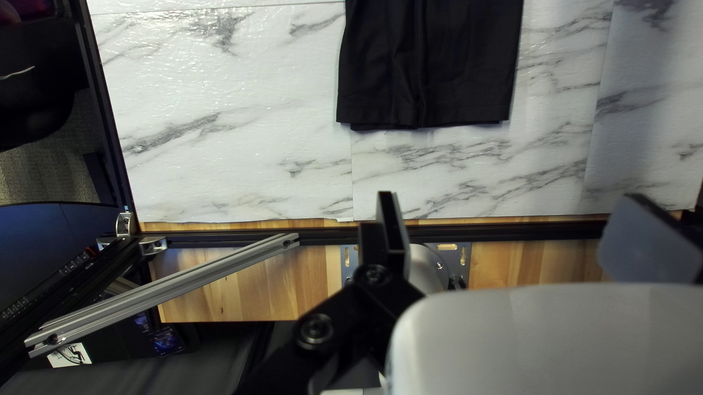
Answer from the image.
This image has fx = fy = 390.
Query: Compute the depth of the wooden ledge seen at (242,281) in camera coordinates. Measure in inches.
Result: 23.1
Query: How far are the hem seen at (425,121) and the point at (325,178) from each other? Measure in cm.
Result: 15.0
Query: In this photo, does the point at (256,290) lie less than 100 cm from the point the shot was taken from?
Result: Yes.
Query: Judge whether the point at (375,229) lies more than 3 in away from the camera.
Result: Yes.
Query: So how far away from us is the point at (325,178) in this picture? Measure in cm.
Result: 52.2
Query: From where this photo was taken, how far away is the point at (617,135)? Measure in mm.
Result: 491
